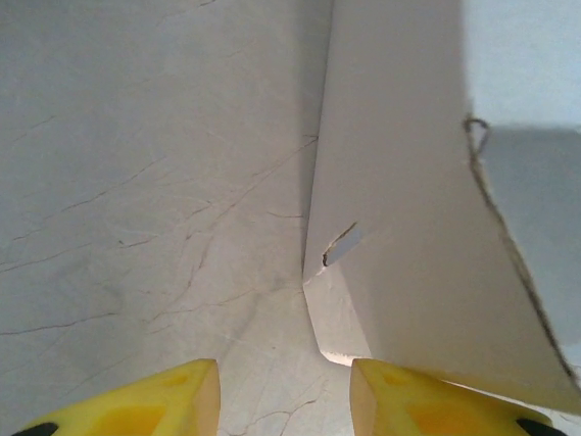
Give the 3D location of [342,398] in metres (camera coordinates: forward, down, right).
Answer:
(0.162, 0.074, 0.021)

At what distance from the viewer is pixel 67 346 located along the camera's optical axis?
133 mm

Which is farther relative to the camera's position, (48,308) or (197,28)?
(197,28)

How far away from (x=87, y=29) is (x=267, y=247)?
4.57 inches

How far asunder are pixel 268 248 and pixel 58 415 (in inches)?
4.25

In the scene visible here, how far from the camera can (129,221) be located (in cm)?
15.1

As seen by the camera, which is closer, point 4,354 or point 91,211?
point 4,354

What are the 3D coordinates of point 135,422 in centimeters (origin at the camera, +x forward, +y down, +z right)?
(7.0, 3.7, -2.8)

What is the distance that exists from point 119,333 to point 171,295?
2.2cm

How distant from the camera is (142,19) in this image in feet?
0.566

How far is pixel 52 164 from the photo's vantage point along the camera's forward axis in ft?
0.479

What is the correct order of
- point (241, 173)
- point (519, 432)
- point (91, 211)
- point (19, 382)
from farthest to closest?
1. point (241, 173)
2. point (91, 211)
3. point (19, 382)
4. point (519, 432)

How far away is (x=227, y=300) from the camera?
156 mm

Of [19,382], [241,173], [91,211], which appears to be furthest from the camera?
[241,173]

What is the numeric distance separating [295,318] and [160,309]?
5.3cm

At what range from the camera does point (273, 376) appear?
155 millimetres

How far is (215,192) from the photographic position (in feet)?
0.542

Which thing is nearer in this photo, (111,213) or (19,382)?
(19,382)

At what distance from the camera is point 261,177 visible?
174 millimetres

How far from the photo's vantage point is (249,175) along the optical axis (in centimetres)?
17.2

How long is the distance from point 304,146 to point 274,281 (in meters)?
0.064

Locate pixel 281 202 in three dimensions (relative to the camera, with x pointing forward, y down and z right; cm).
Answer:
(17.4, -0.7, -0.4)

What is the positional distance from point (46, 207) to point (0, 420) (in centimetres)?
7.1
